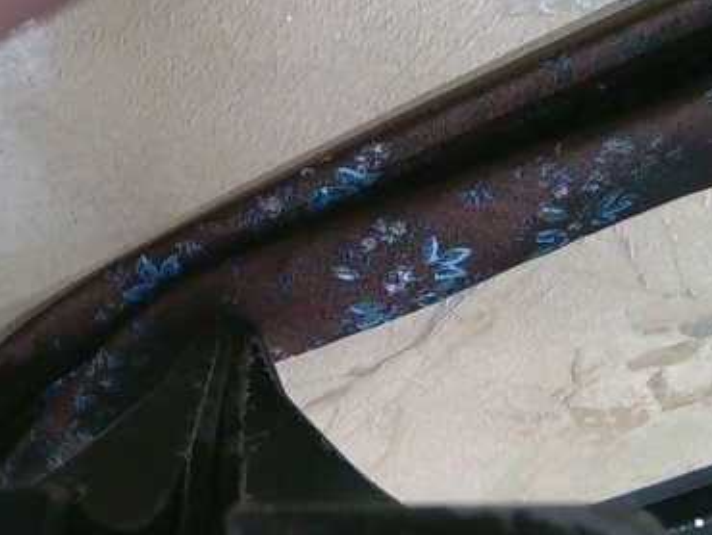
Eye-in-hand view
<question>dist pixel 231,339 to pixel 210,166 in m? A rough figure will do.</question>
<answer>Approximately 0.03 m.</answer>
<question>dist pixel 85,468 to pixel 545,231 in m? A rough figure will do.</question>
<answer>Approximately 0.10 m.</answer>
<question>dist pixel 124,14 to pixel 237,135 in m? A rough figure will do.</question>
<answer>Approximately 0.03 m.</answer>
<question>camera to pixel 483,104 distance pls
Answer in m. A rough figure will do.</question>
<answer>Approximately 0.13 m.</answer>
